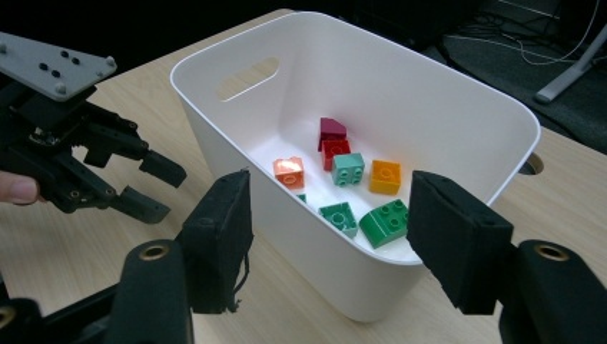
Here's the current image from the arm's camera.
Q: How far is the spot at pixel [109, 148] from where the picture was taken (mm)? Answer in a sentence.
A: Along the camera's viewing axis, the spot at pixel [109, 148] is 270 mm out.
Q: Give the depth of the spot at pixel [417, 211] relative to the camera. Measure in mm. Answer in a sentence.
A: The camera is separated from the spot at pixel [417, 211] by 92 mm.
Q: Checking: how far is the spot at pixel [151, 145] from my camera right now (mm)? Answer in a sentence.
A: Seen from the camera, the spot at pixel [151, 145] lies at a depth of 414 mm.
Q: The spot at pixel [516, 148] closer than the spot at pixel [450, 20]? Reply YES or NO.
A: YES
